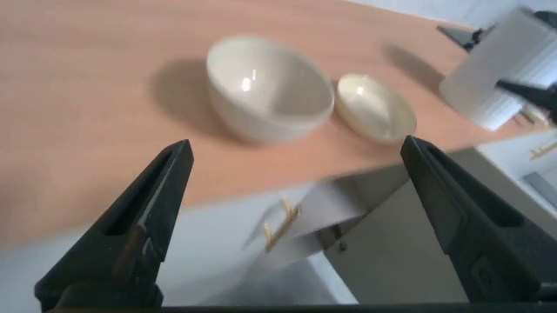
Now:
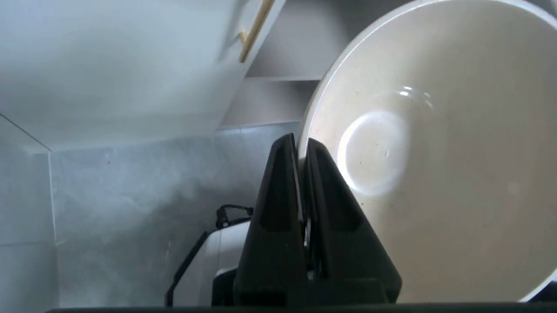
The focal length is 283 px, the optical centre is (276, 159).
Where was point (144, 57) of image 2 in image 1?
[184, 269]
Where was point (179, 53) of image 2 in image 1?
[214, 257]
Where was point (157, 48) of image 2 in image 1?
[197, 260]
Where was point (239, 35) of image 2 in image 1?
[263, 233]
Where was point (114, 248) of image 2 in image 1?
out of view
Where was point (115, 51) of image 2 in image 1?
[162, 273]
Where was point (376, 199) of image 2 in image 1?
out of view
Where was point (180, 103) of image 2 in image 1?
[204, 285]
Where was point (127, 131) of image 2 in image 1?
out of view
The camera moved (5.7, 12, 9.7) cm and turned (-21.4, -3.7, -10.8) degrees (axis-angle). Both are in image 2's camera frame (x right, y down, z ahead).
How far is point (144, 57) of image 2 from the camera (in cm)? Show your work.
Same point in image 1: (184, 269)
Lens distortion: small
With the camera's turn undone = (184, 269) rotated by (21.4, 3.7, 10.8) degrees = (201, 142)
Parallax in y = 142 - 57 = 85 px
Pixels from centre = 142 - 159 = -17 px
Depth = (focal length · move down - pixels from centre · move ahead) / parallax = (283 · 12 - (-17) · 9.7) / 85 = (3396 - (-164.9)) / 85 = 3560.9 / 85 = 41.9 cm
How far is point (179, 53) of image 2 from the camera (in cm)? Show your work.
Same point in image 1: (214, 257)
Lens distortion: small
With the camera's turn undone = (214, 257) rotated by (21.4, 3.7, 10.8) degrees = (229, 137)
Parallax in y = 137 - 53 = 84 px
Pixels from centre = 137 - 159 = -22 px
Depth = (focal length · move down - pixels from centre · move ahead) / parallax = (283 · 12 - (-22) · 9.7) / 84 = (3396 - (-213.4)) / 84 = 3609.4 / 84 = 43.0 cm
